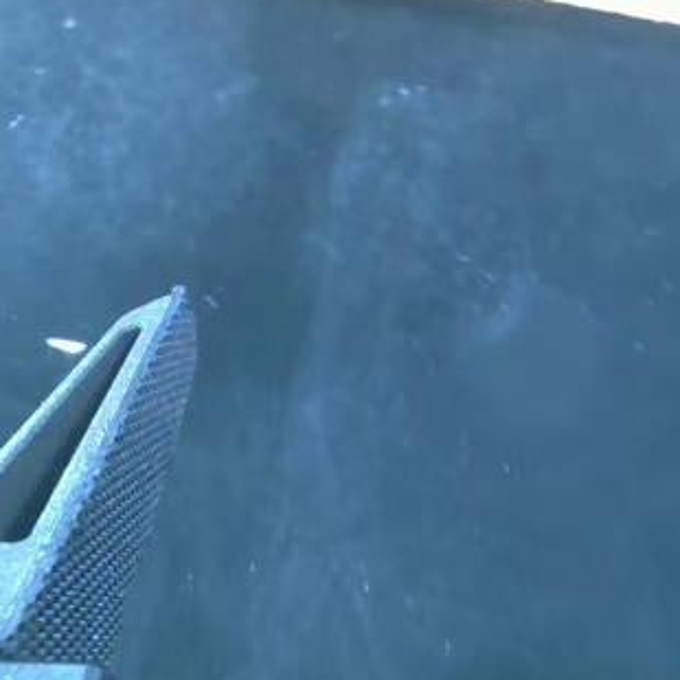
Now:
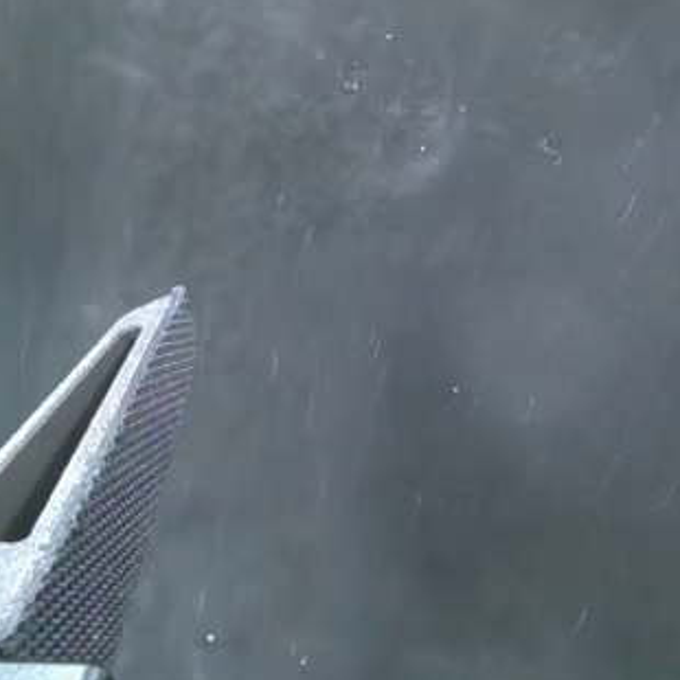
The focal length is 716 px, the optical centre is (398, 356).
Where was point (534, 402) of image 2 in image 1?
[550, 483]
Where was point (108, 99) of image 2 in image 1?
[319, 274]
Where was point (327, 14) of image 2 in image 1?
[453, 210]
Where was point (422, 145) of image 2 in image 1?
[504, 311]
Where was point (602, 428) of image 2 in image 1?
[587, 502]
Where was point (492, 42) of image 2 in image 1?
[559, 232]
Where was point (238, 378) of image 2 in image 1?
[387, 456]
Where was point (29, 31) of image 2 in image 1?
[273, 222]
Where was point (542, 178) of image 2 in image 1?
[577, 337]
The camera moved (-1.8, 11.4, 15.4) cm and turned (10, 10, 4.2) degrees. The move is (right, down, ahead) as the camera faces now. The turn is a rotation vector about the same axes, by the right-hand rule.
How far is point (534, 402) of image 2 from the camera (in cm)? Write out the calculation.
Match in image 1: (550, 483)
Lens distortion: small
Corrected for the turn = (550, 483) rotated by (-10, -10, -4.2) degrees = (440, 606)
Parallax in y = 606 − 402 = 204 px
Pixels from centre = 606 − 356 = 250 px
Depth = (focal length × move down − pixels from centre × move ahead) ÷ parallax = (716 × 11.4 − 250 × 15.4) ÷ 204 = (8162.4 − 3850) ÷ 204 = 4312.4 ÷ 204 = 21.1 cm
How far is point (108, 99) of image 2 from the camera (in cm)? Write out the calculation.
Match in image 1: (319, 274)
Lens distortion: small
Corrected for the turn = (319, 274) rotated by (-10, -10, -4.2) degrees = (188, 410)
Parallax in y = 410 − 99 = 311 px
Pixels from centre = 410 − 356 = 54 px
Depth = (focal length × move down − pixels from centre × move ahead) ÷ parallax = (716 × 11.4 − 54 × 15.4) ÷ 311 = (8162.4 − 831.6) ÷ 311 = 7330.8 ÷ 311 = 23.6 cm
